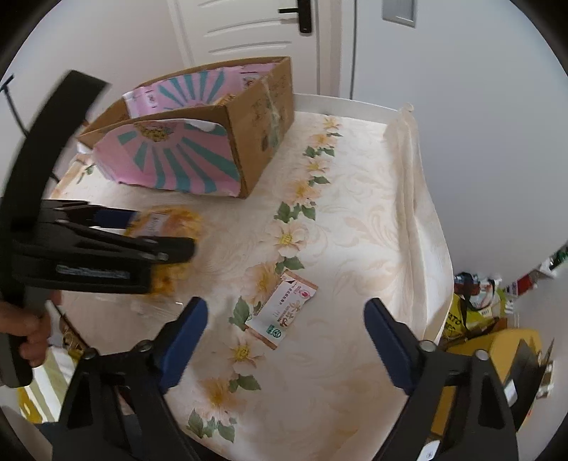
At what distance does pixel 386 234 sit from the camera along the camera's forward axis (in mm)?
181

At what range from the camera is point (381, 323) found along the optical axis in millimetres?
87

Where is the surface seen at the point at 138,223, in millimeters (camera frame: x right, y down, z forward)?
(-132, -17, 166)

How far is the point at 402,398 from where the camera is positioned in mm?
111

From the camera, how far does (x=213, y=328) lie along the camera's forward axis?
151 mm

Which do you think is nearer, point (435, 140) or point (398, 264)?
point (398, 264)

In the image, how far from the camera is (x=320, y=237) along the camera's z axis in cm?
18.6

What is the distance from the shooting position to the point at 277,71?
180 mm

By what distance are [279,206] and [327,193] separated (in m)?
0.049

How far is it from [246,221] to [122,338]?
0.547 feet

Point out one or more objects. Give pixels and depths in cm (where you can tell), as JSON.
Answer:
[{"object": "packet", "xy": [170, 220], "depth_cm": 16.2}, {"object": "box", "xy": [256, 117], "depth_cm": 17.3}, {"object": "white door", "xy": [248, 32]}, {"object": "yellow chip bag", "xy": [458, 319], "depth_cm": 54.8}, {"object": "flower band", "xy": [302, 191]}]

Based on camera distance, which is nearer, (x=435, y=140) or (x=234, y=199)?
(x=234, y=199)

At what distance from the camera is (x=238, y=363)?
13.6 centimetres

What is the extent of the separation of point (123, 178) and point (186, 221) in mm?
194

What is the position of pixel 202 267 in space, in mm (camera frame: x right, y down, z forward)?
(-71, 22, 179)

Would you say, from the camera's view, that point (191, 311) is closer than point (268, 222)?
Yes

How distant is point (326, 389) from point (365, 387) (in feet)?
0.092

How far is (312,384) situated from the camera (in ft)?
0.413
